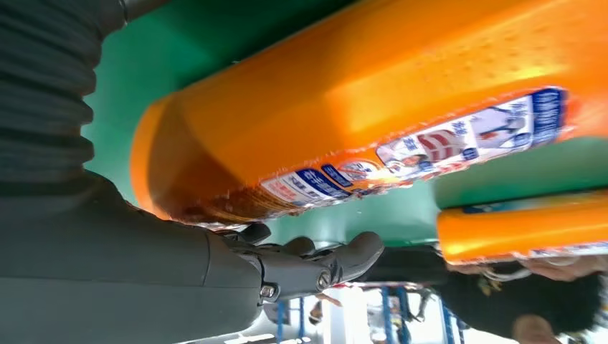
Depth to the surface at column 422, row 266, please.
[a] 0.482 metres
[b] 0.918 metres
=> [b]
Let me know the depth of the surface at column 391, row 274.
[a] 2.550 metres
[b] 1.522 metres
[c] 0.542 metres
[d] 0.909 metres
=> [d]
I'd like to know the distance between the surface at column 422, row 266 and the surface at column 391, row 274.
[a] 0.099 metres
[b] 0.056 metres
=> [a]
